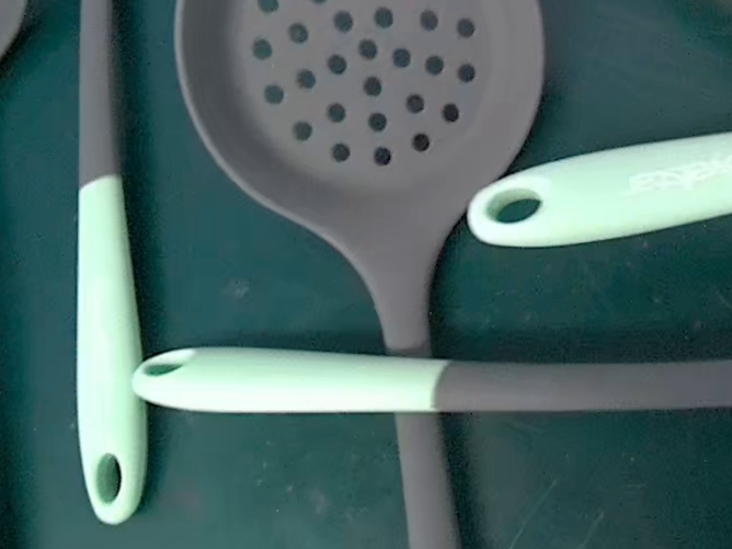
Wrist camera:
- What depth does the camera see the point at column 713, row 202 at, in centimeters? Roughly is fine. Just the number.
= 17
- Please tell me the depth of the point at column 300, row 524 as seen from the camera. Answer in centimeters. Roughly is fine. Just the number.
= 22
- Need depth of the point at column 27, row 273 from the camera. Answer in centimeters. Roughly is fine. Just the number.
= 30
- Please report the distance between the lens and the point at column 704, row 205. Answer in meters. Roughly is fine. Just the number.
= 0.18
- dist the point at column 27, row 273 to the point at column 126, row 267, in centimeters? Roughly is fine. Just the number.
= 5
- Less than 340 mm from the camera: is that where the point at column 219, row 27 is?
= yes
